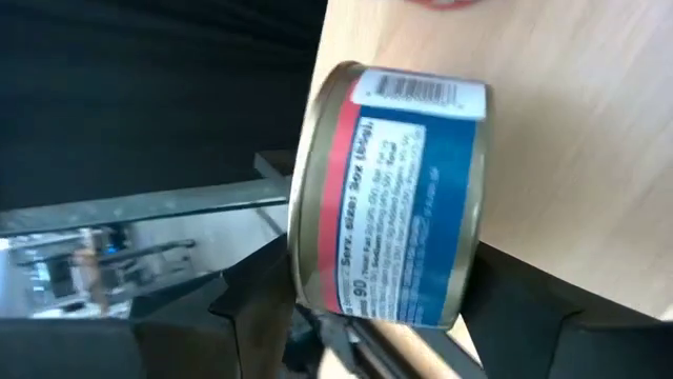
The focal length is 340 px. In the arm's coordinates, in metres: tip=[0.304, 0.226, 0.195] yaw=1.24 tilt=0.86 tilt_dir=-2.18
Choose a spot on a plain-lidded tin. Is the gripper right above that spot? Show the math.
Plain-lidded tin: at (386, 191)
Spot straight below the gripper: (459, 224)
Offset right in the picture ≈ 0.026 m (measured parallel to the ground, though from here the point appears left of the landing spot)
Offset up in the picture ≈ 0.025 m
Picture right, in the arm's axes = (cos(yaw), sin(yaw)) = (cos(1.24), sin(1.24)) = (0.325, 0.946)
Picture up, in the arm's axes = (-sin(yaw), cos(yaw)) = (-0.946, 0.325)
Move = offset right × picture right + offset up × picture up = 0.026 × (0.325, 0.946) + 0.025 × (-0.946, 0.325) = (-0.015, 0.033) m
Goal = tip + move = (0.304, 0.226) + (-0.015, 0.033) = (0.289, 0.259) m
Length of the move = √((-0.015)² + 0.033²) = 0.036 m
Lined up (within 0.02 m)? 0.036 ≥ 0.02, so no
